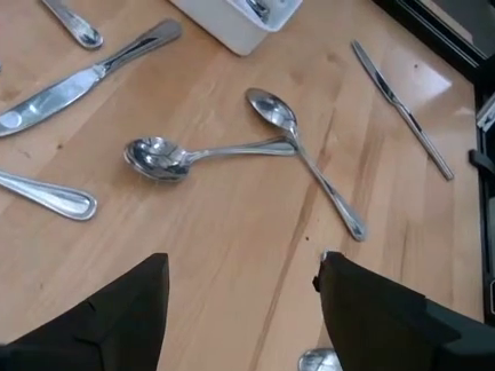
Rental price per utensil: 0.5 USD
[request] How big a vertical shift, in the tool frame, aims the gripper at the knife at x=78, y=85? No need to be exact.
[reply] 2 inches up
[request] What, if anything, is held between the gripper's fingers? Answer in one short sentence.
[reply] The gripper doesn't appear to be holding anything.
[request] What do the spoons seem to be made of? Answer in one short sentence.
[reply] They seem to be made of shiny metal.
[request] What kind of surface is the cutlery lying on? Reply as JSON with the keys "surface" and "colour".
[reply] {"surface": "wooden tabletop", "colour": "light brown"}
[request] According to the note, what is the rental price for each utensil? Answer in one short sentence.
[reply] The rental price is 0.5 USD per utensil.
